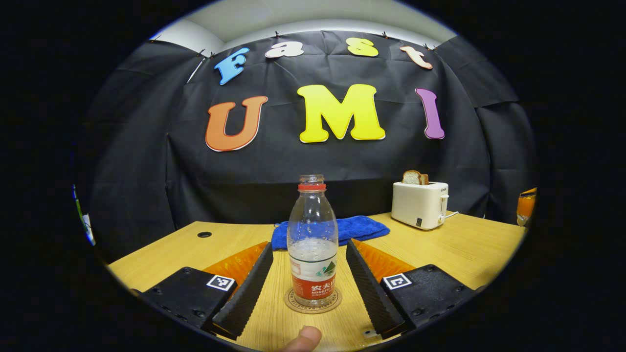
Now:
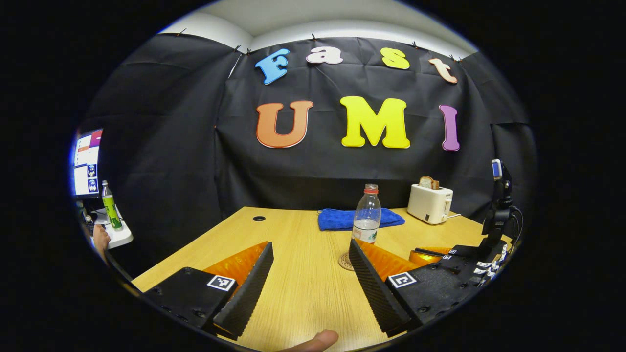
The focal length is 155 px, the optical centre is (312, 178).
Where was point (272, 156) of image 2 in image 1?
[221, 161]
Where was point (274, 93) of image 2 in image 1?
[228, 92]
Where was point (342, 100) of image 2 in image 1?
[299, 91]
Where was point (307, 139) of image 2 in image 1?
[259, 138]
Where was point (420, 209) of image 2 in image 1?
[409, 211]
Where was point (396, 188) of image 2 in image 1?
[375, 189]
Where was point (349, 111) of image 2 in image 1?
[307, 101]
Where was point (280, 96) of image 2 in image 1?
[234, 94]
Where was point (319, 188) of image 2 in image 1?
[276, 196]
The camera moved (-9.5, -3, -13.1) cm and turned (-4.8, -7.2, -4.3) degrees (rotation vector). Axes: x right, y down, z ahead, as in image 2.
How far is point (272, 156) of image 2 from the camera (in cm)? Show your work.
Match in image 1: (221, 161)
Lens distortion: too large to triangulate
Depth by eye ≈ 68.6 cm
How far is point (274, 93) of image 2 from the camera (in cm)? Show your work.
Match in image 1: (228, 92)
Lens distortion: too large to triangulate
Depth by eye ≈ 68.1 cm
